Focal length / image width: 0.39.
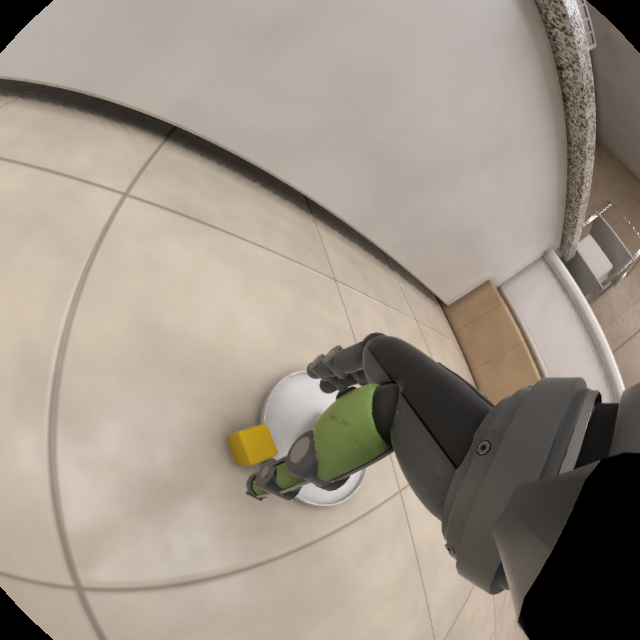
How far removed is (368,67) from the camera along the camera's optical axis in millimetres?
281

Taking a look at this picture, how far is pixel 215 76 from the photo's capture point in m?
0.248

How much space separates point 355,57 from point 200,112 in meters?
0.290

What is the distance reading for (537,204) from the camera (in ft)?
2.105

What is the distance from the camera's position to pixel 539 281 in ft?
3.231

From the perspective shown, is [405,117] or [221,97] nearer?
[221,97]

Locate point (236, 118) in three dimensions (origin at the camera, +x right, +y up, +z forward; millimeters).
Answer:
(-150, 362, 331)

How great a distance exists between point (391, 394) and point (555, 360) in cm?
141.4

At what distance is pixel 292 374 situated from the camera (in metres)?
0.273

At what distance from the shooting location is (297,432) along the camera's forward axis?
24.7 cm

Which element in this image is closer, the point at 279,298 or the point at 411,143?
the point at 279,298

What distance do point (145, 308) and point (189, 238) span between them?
0.403 ft

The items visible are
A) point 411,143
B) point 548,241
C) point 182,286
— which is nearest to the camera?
point 182,286

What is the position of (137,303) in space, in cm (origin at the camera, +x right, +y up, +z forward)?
(-17.1, 1.5, 19.1)

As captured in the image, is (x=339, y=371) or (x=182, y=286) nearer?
(x=339, y=371)

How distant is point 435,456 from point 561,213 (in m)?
1.362

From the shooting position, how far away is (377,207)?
594mm

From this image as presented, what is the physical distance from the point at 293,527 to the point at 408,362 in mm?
209

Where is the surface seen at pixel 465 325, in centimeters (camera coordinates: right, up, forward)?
(74.0, -2.8, 113.0)

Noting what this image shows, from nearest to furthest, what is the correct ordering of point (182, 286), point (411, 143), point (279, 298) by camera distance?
point (182, 286) < point (279, 298) < point (411, 143)

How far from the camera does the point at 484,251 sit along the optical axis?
2.809ft

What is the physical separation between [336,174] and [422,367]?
52.7 cm

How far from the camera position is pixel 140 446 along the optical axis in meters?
0.137
